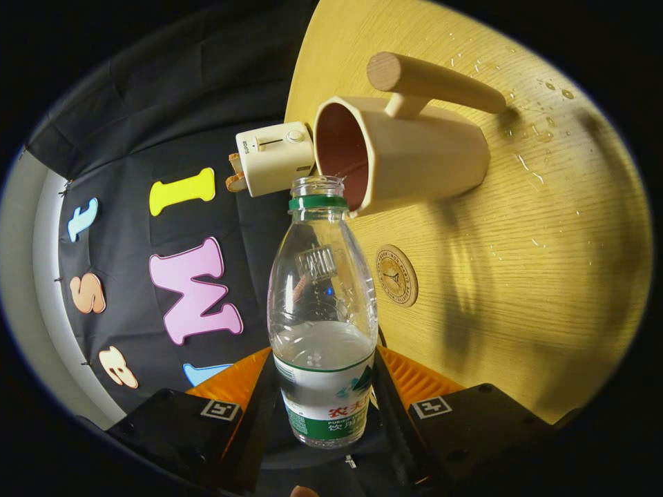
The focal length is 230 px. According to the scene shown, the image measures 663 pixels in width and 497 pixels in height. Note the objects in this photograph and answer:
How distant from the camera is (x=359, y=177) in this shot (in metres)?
0.161

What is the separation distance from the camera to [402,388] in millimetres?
82

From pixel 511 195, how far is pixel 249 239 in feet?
2.190

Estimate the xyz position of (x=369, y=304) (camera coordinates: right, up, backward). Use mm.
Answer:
(19, -32, -108)

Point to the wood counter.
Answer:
(570, 262)

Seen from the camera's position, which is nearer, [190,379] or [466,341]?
[466,341]

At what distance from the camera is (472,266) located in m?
0.170

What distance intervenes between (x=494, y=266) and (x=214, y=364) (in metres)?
0.757

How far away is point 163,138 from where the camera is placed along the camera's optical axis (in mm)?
669

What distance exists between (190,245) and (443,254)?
70.7cm

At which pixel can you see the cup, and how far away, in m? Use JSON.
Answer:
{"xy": [405, 155], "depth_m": 0.092}

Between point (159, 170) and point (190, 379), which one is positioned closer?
point (190, 379)

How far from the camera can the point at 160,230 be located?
0.621m

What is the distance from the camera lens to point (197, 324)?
0.574m

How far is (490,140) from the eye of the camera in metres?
0.113

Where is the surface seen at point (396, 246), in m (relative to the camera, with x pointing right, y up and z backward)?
(0.082, 0.004, -0.279)

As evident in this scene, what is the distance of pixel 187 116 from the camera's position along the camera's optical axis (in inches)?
24.77

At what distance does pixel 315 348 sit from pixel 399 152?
0.110m

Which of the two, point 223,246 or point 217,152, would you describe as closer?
point 223,246
